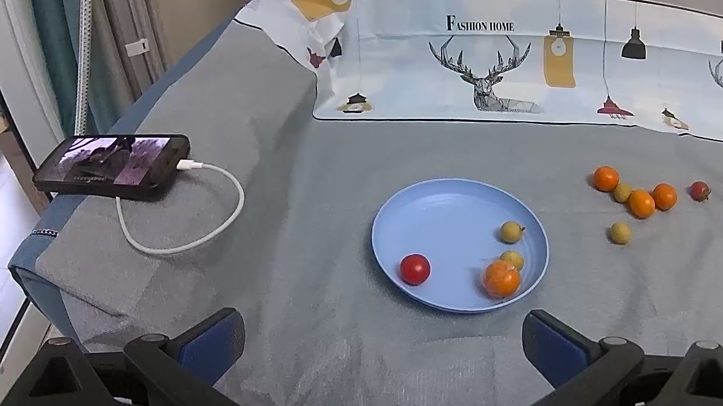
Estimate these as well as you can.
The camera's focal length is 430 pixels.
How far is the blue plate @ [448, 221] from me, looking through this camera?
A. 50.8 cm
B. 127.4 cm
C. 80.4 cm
A
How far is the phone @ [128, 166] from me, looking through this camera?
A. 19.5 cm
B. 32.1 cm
B
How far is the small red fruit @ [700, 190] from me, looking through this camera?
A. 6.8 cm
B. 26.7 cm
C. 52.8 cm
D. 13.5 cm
C
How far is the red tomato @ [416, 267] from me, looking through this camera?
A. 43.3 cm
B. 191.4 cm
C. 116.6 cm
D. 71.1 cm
A
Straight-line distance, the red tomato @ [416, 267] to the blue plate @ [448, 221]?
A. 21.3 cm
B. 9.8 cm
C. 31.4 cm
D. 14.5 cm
B
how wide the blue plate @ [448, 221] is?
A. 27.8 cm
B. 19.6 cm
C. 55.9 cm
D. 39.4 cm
B
